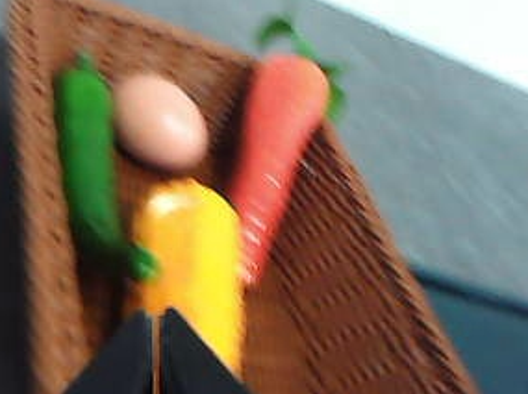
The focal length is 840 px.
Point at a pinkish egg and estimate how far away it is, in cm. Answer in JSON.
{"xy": [162, 119], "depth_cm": 42.6}
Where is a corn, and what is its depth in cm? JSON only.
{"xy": [191, 263], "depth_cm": 33.0}
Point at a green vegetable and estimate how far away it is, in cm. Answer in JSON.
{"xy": [89, 165], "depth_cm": 38.0}
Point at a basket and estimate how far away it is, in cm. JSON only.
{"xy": [365, 391], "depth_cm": 37.0}
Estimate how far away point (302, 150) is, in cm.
46.9
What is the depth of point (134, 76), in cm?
44.4
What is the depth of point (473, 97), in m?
0.862
